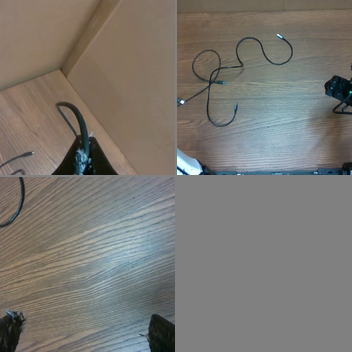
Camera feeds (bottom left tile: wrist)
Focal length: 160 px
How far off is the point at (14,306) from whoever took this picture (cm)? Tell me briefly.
The point at (14,306) has a depth from the camera of 32.5 cm.

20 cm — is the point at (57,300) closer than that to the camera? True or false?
False

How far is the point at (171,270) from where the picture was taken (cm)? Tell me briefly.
The camera sees the point at (171,270) at a depth of 22.8 cm.

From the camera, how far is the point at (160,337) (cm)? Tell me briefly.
The point at (160,337) appears at a camera distance of 8.0 cm.

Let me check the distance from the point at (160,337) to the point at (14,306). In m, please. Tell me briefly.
From the point at (160,337) to the point at (14,306) it is 0.314 m.

